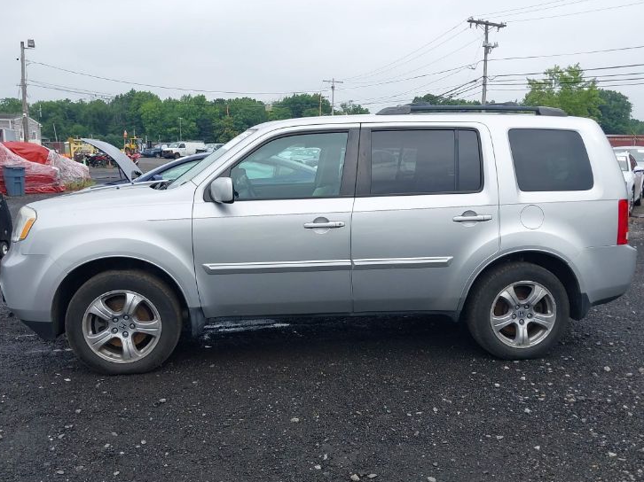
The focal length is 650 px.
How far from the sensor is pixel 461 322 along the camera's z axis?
6192 millimetres

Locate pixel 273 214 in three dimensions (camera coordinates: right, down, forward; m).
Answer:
(-0.35, -0.19, 4.73)

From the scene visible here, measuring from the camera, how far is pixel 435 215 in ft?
15.9

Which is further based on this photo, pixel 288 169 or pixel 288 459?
pixel 288 169

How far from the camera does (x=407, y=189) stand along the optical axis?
4.93 m

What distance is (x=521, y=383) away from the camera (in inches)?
184

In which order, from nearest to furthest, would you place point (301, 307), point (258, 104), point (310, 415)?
point (310, 415), point (301, 307), point (258, 104)

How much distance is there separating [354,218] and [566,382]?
1944mm

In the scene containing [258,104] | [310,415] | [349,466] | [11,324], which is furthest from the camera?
[258,104]

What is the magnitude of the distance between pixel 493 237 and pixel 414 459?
1.97m

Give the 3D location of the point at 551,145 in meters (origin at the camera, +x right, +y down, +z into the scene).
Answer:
(1.80, -0.75, 5.10)

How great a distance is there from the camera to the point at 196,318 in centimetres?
484

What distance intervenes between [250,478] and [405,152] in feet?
8.84

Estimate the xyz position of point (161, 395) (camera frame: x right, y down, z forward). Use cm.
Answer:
(-110, 107, 448)

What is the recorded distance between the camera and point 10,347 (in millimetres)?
5533

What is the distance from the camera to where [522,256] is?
200 inches

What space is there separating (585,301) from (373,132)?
212 cm

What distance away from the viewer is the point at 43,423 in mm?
4072

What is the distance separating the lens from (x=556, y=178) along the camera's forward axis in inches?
199

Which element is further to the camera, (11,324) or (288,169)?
(11,324)

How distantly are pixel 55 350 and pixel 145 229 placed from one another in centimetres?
158

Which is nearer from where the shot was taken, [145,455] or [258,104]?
[145,455]

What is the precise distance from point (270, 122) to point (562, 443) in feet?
10.1
